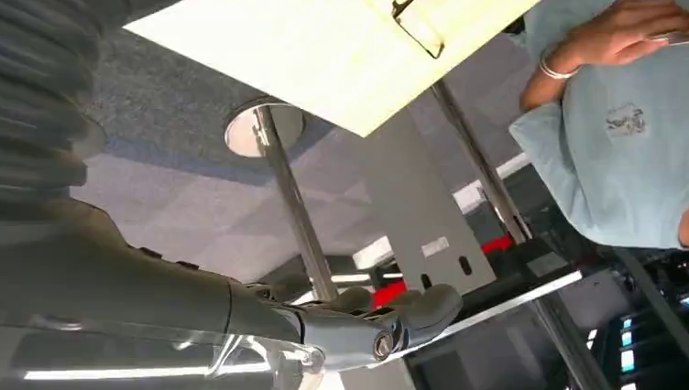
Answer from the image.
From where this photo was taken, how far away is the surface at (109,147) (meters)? Depth: 1.555 m.
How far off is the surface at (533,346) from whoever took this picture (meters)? It's 3.308 m away.
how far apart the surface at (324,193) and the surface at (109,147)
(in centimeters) They're about 128.2 cm apart.
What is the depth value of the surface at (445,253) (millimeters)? Approximately 986 mm.
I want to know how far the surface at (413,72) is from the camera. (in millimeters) I'd say 521 mm.
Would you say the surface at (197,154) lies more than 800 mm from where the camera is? yes
